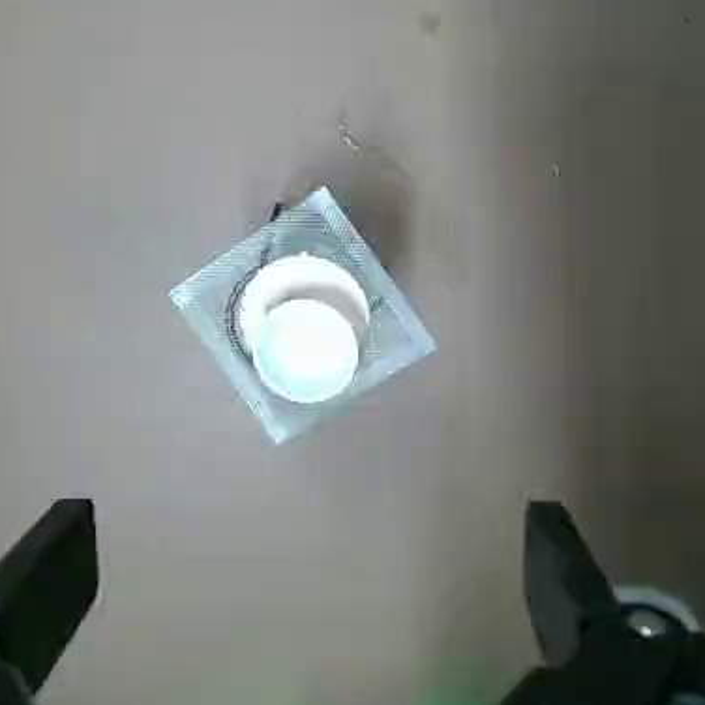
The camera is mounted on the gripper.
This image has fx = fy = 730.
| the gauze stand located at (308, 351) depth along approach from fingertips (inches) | 11.6 |
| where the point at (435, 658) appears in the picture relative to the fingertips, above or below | below |
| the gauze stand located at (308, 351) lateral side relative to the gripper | left |
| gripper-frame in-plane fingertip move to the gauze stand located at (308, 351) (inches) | 1.0 to the left, 1.3 down |
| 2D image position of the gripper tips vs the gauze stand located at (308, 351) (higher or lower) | lower |
